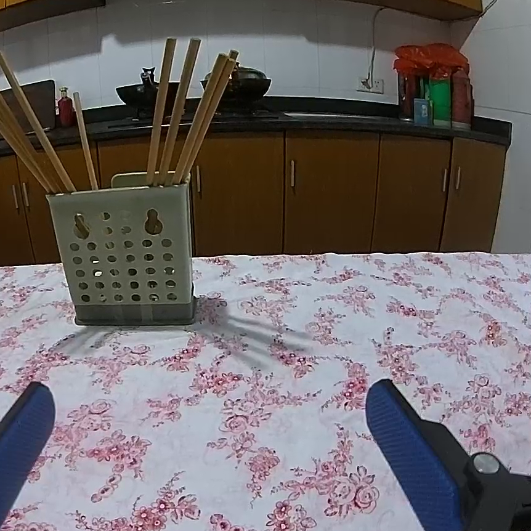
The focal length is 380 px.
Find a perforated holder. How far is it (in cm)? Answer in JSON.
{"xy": [122, 239], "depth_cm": 34.2}
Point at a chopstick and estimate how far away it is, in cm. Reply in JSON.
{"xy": [167, 147], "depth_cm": 29.2}
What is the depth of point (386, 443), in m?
0.095
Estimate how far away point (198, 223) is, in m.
1.568
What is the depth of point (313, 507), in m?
0.192
